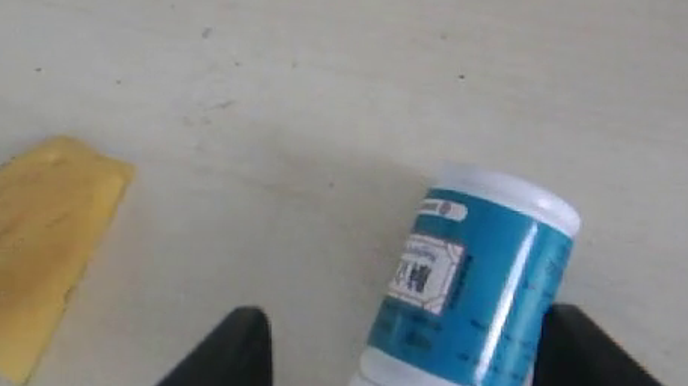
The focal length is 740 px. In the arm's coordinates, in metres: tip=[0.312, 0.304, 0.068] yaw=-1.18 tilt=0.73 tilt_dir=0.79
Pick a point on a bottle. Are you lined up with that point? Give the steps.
Bottle: pixel (476, 300)
Spot straight below the gripper: (450, 363)
Gap right in the picture ~ 0.006 m
Gap up in the picture ~ 0.012 m
Picture right, in the arm's axes = (cos(yaw), sin(yaw)) = (cos(-1.18), sin(-1.18)) = (0.381, -0.925)
Picture up, in the arm's axes = (-sin(yaw), cos(yaw)) = (0.925, 0.381)
Move = gap right * picture right + gap up * picture up = 0.006 * (0.381, -0.925) + 0.012 * (0.925, 0.381) = (0.013, -0.001) m
New position = tip + move = (0.312, 0.304) + (0.013, -0.001) = (0.325, 0.303) m
Length of the move = sqrt(0.013**2 + (-0.001)**2) = 0.013 m
Lined up (within 0.02 m)? 0.013 < 0.02, so yes
